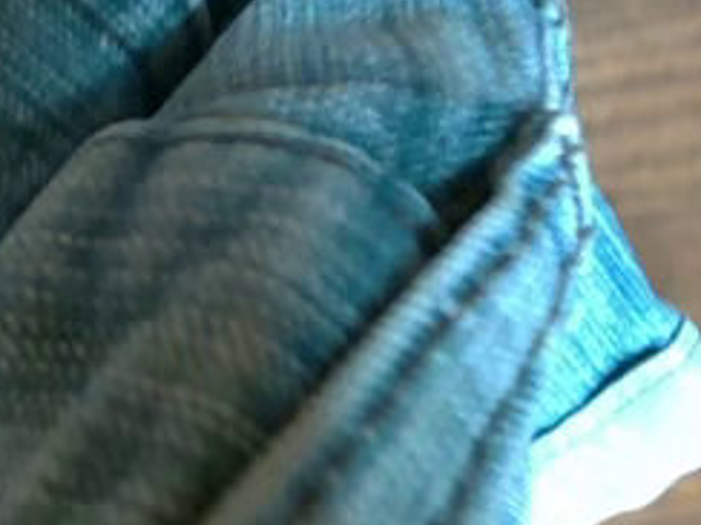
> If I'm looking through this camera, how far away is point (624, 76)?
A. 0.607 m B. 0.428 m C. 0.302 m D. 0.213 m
D
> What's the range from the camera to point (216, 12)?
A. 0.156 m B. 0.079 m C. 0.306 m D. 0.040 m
A
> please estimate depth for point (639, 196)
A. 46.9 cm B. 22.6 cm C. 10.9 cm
B
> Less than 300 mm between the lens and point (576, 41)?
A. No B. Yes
B
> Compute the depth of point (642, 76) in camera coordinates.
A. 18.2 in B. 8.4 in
B
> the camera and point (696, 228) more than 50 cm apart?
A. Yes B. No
B
